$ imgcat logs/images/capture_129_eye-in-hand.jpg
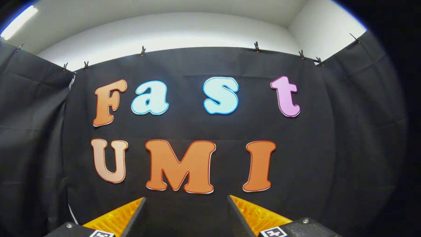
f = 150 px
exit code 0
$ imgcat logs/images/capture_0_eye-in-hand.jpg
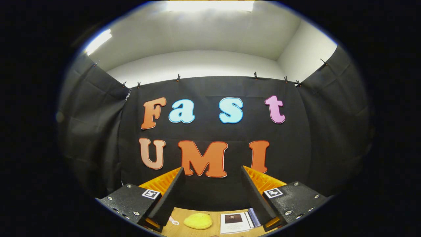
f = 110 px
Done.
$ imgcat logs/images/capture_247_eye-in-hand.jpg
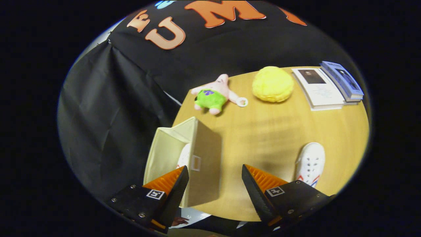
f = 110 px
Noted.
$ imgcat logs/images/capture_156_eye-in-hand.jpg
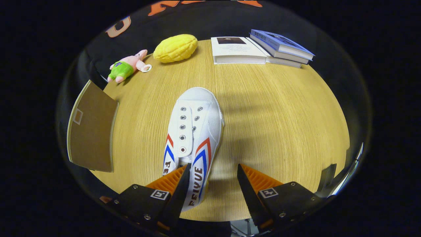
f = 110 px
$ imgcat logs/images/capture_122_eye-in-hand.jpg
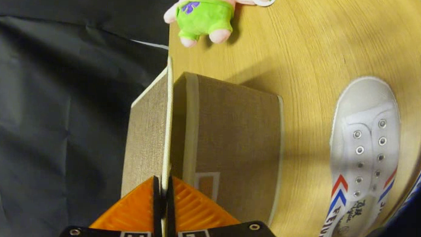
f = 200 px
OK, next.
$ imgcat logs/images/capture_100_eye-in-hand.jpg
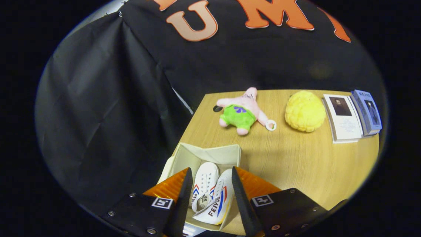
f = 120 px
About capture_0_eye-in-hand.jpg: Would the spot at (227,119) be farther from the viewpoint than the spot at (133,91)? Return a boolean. False
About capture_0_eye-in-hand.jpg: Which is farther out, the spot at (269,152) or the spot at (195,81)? spot at (195,81)
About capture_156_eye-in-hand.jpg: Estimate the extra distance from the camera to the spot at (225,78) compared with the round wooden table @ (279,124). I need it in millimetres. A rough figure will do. 61
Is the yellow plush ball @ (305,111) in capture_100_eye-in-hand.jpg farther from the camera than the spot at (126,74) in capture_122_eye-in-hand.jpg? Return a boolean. False
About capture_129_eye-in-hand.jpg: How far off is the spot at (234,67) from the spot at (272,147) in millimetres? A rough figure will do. 592
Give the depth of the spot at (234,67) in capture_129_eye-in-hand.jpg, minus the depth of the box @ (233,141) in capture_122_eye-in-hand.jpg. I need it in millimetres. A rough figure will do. 700
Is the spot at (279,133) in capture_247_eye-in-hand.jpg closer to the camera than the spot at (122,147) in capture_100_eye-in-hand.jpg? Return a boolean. True
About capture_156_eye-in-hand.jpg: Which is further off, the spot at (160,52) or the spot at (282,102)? spot at (160,52)
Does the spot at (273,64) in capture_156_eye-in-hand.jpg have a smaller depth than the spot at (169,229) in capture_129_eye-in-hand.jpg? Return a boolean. True
